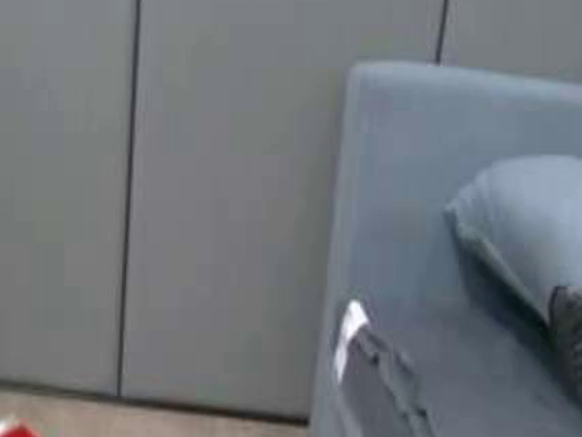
pixel <445, 70> distance from viewpoint: 1.3 meters.
pixel <3, 77> z-depth: 1.3 meters.
distance from pixel <314, 288> to pixel <360, 41>: 0.4 meters.
pixel <314, 288> distance from lens: 1.4 meters.
